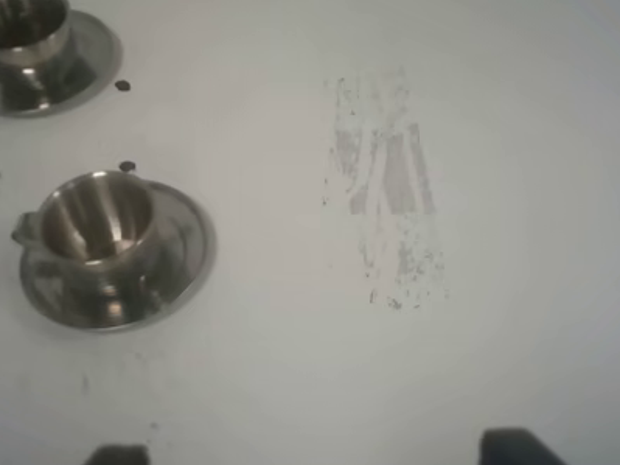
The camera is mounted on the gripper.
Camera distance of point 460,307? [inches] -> ~17.0 in
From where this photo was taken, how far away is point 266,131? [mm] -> ~520 mm
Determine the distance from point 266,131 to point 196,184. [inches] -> ~2.1 in
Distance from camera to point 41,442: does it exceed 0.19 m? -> yep
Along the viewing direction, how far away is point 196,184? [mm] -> ~498 mm
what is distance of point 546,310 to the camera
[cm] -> ~42.7 cm
